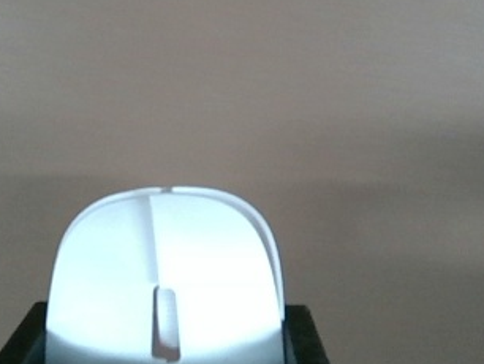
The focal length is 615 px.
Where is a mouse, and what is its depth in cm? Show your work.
Location: (165, 331)
Edges: (46, 342), (282, 342)
Size in the image = 282 - 46 = 236 px
Physical size ≈ 5.1 cm
Depth = focal length · physical size / size in the image = 615 · 5.1 / 236 = 13.3 cm
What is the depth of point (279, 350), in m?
0.132
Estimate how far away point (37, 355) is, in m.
0.137
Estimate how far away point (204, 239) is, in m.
0.138
